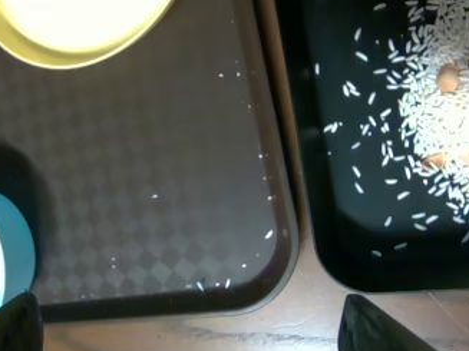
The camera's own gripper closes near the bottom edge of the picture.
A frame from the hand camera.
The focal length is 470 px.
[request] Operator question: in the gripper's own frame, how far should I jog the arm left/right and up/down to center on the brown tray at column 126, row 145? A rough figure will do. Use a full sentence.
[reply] The in-plane displacement from the gripper axis to the brown tray at column 126, row 145 amounts to 40 millimeters to the left and 47 millimeters down.
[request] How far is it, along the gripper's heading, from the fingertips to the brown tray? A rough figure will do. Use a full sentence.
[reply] Projected onto the approach axis, the distance from the fingertips to the brown tray comes to 218 millimeters.
